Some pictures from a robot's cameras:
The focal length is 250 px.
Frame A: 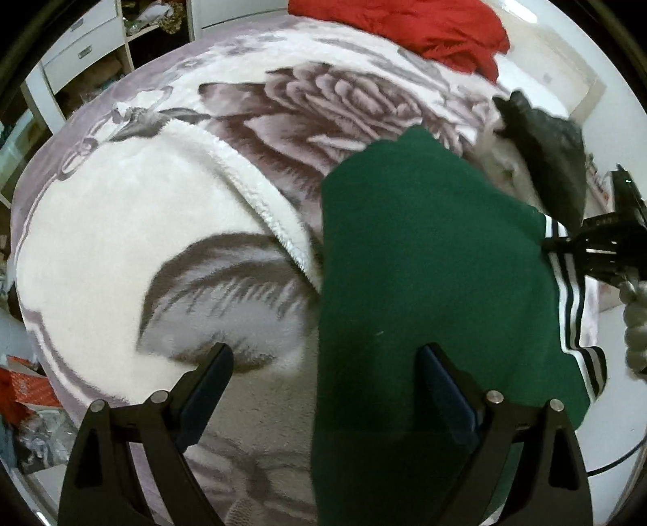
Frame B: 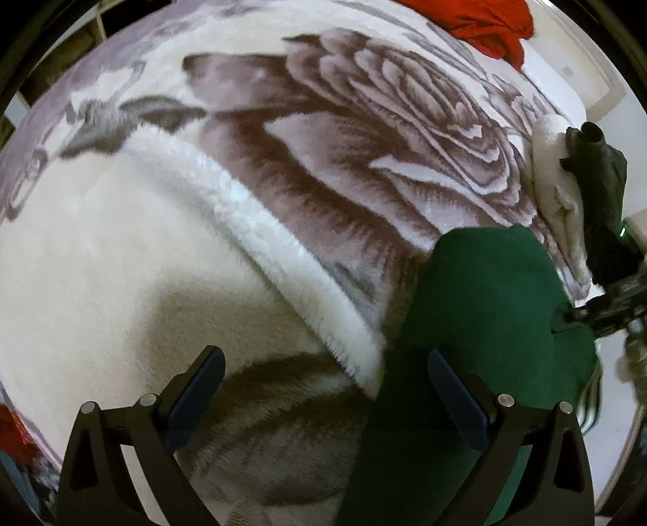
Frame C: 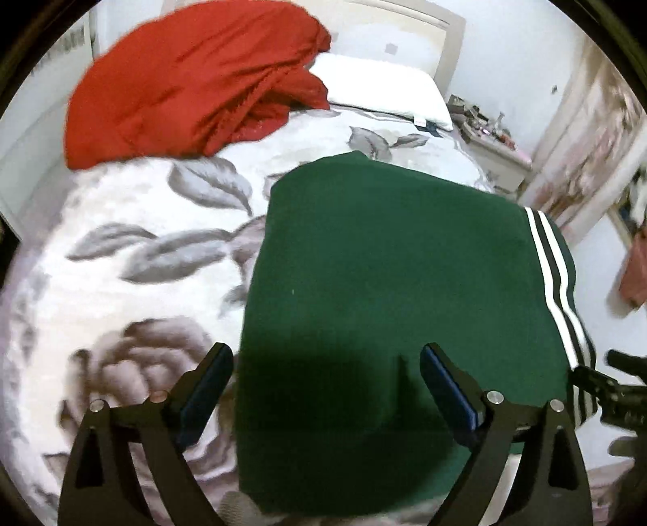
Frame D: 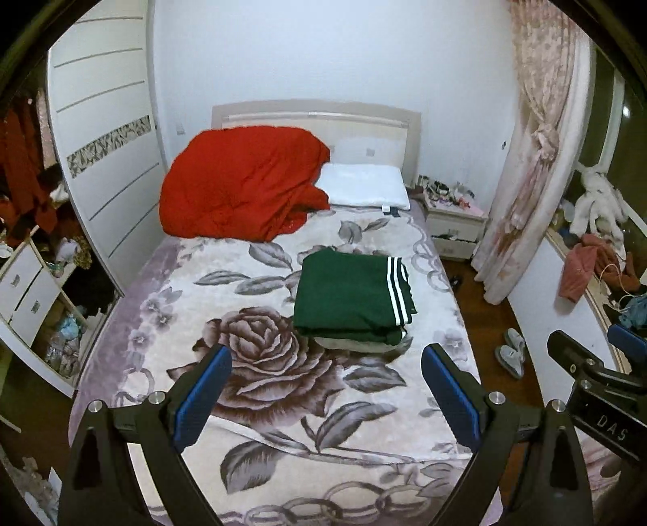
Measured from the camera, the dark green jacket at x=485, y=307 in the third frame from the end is 0.107 m away.
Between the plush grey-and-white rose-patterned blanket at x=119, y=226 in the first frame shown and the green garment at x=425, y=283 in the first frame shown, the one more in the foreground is the green garment.
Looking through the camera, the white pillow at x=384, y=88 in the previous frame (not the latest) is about 0.688 m away.
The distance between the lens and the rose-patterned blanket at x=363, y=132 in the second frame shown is 0.200 m.
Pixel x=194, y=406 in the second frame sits 0.075 m from the camera.
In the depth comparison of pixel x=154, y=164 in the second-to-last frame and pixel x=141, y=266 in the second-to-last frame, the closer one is pixel x=141, y=266 in the second-to-last frame.
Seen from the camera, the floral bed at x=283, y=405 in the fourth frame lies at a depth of 0.589 m.
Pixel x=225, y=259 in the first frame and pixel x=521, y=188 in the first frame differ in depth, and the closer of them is pixel x=225, y=259 in the first frame.
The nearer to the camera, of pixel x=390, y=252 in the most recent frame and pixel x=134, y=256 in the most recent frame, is pixel x=390, y=252 in the most recent frame.
